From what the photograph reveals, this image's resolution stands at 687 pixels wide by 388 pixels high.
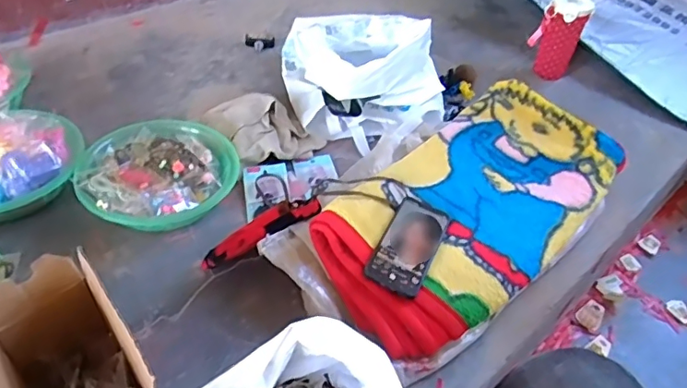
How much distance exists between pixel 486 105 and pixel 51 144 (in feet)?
2.41

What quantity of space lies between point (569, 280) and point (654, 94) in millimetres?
684

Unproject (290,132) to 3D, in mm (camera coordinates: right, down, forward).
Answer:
(-100, -118, 1028)

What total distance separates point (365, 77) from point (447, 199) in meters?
0.31

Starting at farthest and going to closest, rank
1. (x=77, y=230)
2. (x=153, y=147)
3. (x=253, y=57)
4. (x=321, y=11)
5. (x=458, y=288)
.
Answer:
(x=321, y=11) → (x=253, y=57) → (x=153, y=147) → (x=77, y=230) → (x=458, y=288)

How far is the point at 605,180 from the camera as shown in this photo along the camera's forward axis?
90.0 cm

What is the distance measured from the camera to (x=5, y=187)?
78.3 cm

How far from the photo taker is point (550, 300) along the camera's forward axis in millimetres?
831

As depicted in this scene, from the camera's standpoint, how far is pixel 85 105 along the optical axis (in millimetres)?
1076

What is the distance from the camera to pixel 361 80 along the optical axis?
102.3 cm

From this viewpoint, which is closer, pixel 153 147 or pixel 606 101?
pixel 153 147

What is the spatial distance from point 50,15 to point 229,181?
0.72 meters

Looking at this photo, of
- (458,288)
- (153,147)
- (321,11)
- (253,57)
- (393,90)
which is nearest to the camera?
(458,288)

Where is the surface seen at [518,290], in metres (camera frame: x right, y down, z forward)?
(0.255, 0.140, 0.761)

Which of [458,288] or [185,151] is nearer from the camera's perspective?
[458,288]

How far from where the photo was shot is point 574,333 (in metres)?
1.00

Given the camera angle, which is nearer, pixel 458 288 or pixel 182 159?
pixel 458 288

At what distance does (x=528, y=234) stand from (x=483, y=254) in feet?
0.31

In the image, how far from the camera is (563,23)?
121.4 centimetres

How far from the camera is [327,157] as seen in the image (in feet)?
3.34

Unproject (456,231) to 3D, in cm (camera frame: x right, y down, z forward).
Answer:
(17.0, 5.6, 79.3)

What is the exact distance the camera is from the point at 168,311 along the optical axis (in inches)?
29.75

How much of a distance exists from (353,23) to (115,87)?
1.705 feet
